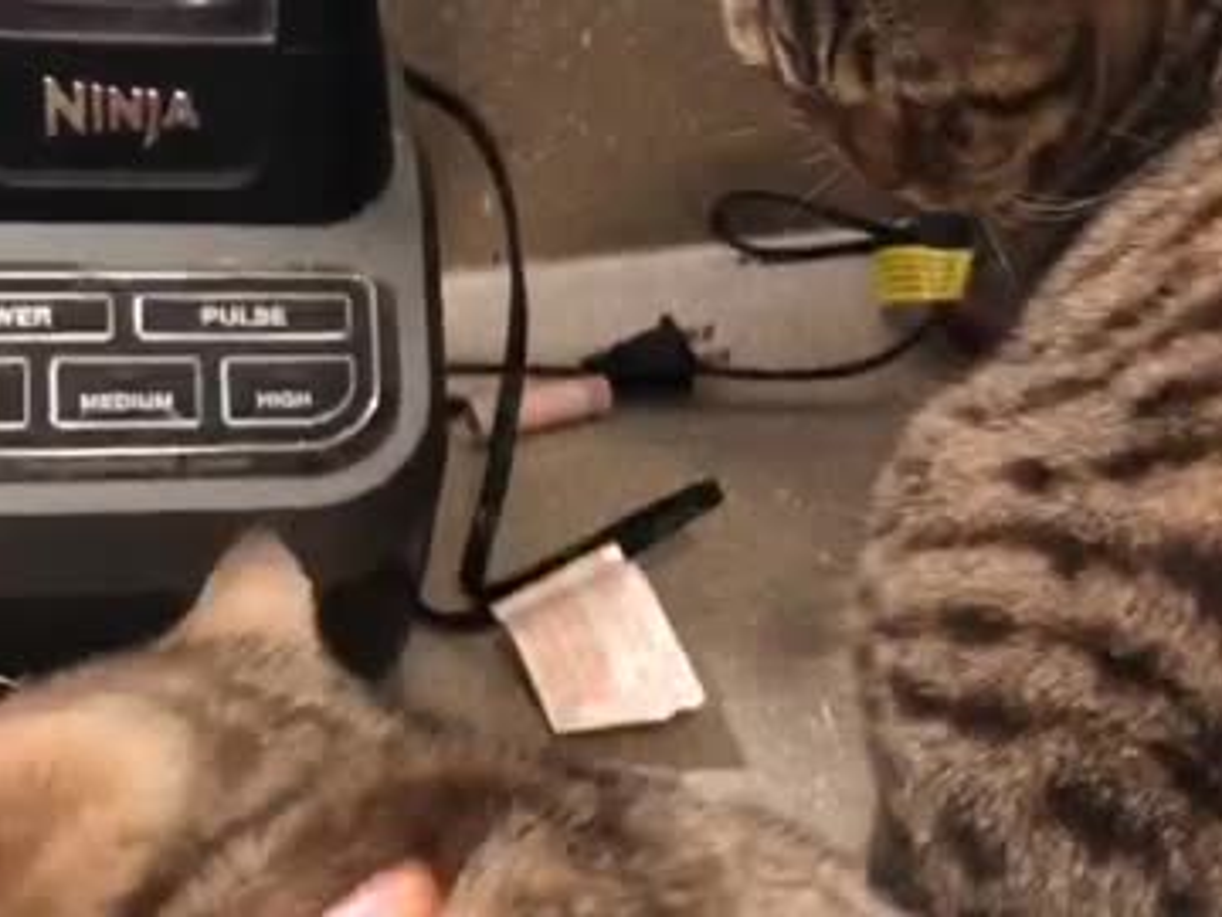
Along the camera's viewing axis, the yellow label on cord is 1.6 m out.
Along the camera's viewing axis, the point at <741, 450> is 1.6 m out.
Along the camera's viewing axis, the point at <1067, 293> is 1.4 m out.
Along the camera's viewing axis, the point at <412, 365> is 1.4 m out.
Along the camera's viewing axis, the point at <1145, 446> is 1.3 m out.
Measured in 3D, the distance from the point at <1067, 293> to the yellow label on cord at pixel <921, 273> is 0.2 m.
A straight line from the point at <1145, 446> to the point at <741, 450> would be 0.3 m long.
